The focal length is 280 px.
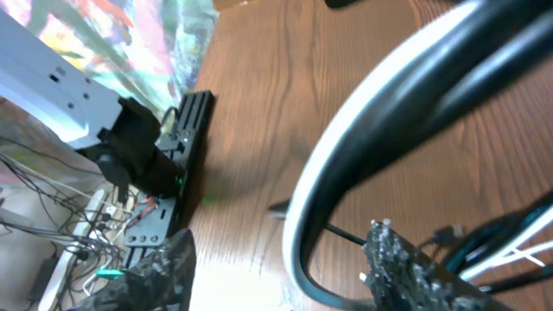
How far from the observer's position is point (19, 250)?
146.8cm

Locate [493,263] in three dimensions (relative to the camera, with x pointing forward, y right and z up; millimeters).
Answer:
(278, 220, -109)

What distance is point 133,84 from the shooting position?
3.502 ft

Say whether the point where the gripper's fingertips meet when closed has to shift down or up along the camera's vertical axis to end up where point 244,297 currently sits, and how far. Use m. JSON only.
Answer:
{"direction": "down", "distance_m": 0.134}

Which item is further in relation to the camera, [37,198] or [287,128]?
[37,198]

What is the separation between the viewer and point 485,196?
314 millimetres

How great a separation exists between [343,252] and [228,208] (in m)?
0.170

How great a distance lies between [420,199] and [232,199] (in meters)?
0.249

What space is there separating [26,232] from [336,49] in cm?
185.1

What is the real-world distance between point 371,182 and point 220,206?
0.701ft

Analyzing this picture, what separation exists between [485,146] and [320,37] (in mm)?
361

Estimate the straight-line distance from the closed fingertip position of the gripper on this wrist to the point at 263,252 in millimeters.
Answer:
273

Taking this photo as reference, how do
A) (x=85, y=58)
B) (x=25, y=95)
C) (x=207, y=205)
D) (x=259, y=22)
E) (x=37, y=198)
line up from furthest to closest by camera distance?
(x=37, y=198) > (x=85, y=58) > (x=259, y=22) > (x=207, y=205) > (x=25, y=95)

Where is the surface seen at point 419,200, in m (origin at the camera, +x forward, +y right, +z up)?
(0.333, 0.174, -0.056)

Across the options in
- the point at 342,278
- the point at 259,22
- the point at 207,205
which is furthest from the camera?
the point at 259,22

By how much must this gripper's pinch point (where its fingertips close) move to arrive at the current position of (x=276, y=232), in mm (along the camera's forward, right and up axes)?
(268, 4, -67)

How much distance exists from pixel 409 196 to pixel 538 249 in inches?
4.88

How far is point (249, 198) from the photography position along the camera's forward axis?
1.326 feet

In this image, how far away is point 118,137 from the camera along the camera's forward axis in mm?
321

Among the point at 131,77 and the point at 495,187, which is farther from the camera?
the point at 131,77

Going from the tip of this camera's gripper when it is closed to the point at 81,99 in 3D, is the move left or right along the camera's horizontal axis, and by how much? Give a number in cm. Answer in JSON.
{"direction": "left", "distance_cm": 19.8}

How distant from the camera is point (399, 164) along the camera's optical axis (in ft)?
1.198

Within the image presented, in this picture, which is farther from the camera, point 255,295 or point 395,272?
point 255,295

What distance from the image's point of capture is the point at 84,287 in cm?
143.4

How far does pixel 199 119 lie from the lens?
50.3 cm

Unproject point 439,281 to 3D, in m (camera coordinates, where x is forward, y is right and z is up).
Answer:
(0.064, 0.038, -0.029)

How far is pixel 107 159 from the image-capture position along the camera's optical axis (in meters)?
0.321
